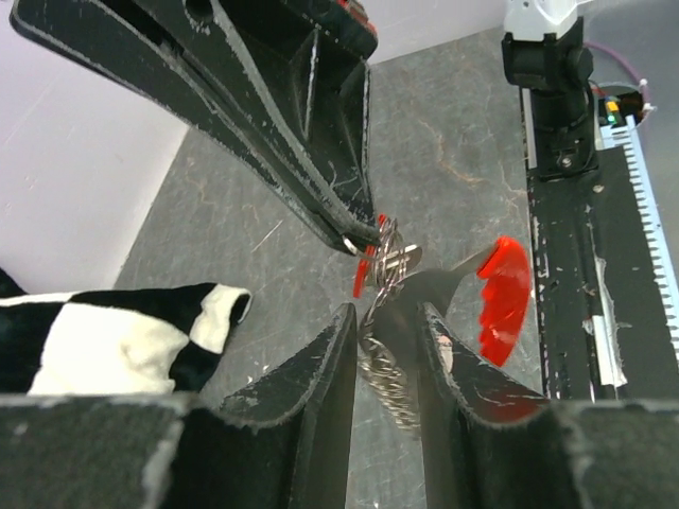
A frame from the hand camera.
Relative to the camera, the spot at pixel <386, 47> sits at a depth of 84.9 centimeters.
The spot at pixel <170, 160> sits 101.3 centimeters from the camera.
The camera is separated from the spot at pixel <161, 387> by 55.9 centimeters.
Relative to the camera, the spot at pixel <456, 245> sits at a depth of 55.0 centimeters.
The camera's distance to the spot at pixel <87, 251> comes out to 84.5 centimeters.
